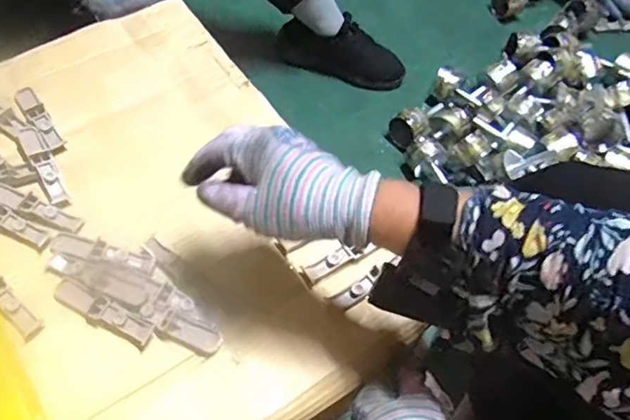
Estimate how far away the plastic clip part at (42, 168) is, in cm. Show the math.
Edge pixels: (23, 128), (63, 204)
True size ≈ 8.7 cm
Apparent size = sqrt((63 - 23)^2 + (204 - 128)^2) = 86 px
Focal length ≈ 530 px
Depth = focal length * true size / apparent size = 530 * 8.7 / 86 = 53.6 cm
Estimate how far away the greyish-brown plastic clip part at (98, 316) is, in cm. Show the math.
Edge pixels: (55, 288), (151, 339)
True size ≈ 9.4 cm
Apparent size = sqrt((151 - 55)^2 + (339 - 288)^2) = 109 px
Depth = focal length * true size / apparent size = 530 * 9.4 / 109 = 45.7 cm
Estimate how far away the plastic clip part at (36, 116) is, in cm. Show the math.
Edge pixels: (20, 89), (58, 152)
True size ≈ 7.8 cm
Apparent size = sqrt((58 - 20)^2 + (152 - 89)^2) = 74 px
Depth = focal length * true size / apparent size = 530 * 7.8 / 74 = 55.9 cm
